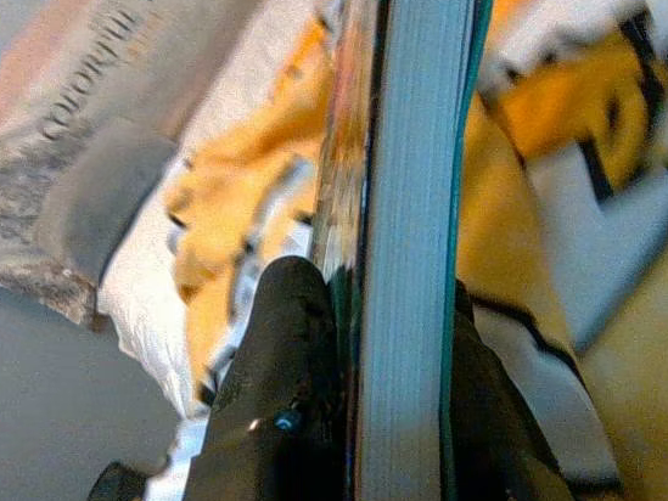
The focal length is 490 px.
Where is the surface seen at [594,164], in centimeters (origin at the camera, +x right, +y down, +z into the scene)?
(9.1, -3.0, 17.7)

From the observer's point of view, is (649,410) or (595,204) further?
(595,204)

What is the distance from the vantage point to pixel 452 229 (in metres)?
0.062

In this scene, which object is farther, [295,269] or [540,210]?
[540,210]

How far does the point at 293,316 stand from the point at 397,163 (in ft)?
0.090

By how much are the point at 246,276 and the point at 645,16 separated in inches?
8.11

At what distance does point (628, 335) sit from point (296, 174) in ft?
0.638

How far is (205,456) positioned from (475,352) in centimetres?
4.1

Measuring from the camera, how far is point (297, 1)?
879mm

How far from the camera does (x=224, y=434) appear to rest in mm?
62

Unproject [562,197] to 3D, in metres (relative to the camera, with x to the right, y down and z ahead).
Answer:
(0.082, -0.019, 0.180)

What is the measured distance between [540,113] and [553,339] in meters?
0.104

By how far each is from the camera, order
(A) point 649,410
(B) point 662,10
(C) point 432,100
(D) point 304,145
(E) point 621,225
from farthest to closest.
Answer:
(D) point 304,145 > (B) point 662,10 > (E) point 621,225 > (A) point 649,410 > (C) point 432,100

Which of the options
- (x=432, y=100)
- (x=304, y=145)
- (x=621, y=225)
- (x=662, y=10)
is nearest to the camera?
(x=432, y=100)

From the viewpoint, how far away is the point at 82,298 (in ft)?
3.847

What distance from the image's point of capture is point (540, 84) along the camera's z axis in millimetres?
219

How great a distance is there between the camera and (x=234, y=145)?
1.197 ft

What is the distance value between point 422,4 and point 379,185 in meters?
0.023

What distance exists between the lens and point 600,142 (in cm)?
18.0

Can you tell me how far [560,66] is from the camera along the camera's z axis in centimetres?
21.5

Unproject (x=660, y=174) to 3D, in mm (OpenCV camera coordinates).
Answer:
(100, -24, 156)

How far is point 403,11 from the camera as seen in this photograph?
62 millimetres

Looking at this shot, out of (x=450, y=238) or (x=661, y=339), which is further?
(x=661, y=339)
